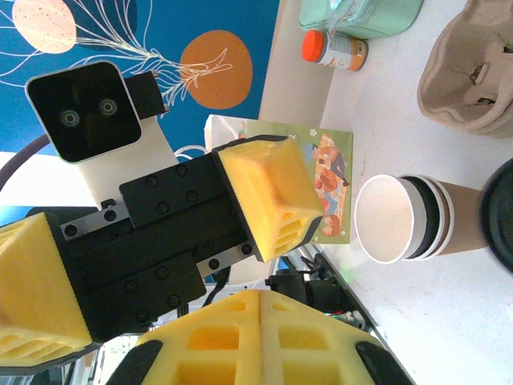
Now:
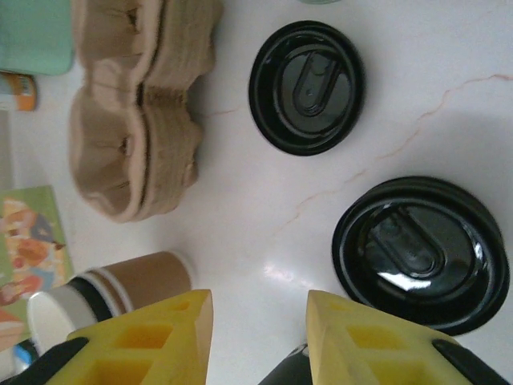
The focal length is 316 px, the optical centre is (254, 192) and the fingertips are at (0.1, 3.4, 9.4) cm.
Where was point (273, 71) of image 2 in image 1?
out of view
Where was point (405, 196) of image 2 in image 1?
out of view
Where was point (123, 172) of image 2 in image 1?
[464, 99]
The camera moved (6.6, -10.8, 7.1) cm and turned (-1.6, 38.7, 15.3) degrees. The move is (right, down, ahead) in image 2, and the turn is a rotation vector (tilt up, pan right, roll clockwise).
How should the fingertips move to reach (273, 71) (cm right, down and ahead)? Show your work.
In image 1: out of view, so can't triangulate
Depth by eye ≈ 23.8 cm
Right of the camera = (x - centre x) * depth / focal length = (273 - 254) * 23.8 / 316 = 1.4 cm
Down from the camera = (y - centre y) * depth / focal length = (71 - 192) * 23.8 / 316 = -9.1 cm
From the fingertips = (right, down, depth) - fingertips = (1.4, -9.1, 23.8) - (0.1, 3.4, 9.4) = (1.3, -12.5, 14.4) cm
Between the fingers? no
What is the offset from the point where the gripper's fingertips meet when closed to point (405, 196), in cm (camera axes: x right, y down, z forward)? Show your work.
In image 1: out of view, so can't triangulate
Depth by eye ≈ 16.8 cm
Right of the camera = (x - centre x) * depth / focal length = (405 - 254) * 16.8 / 316 = 8.0 cm
Down from the camera = (y - centre y) * depth / focal length = (196 - 192) * 16.8 / 316 = 0.2 cm
From the fingertips = (right, down, depth) - fingertips = (8.0, 0.2, 16.8) - (0.1, 3.4, 9.4) = (7.9, -3.2, 7.4) cm
Between the fingers? no
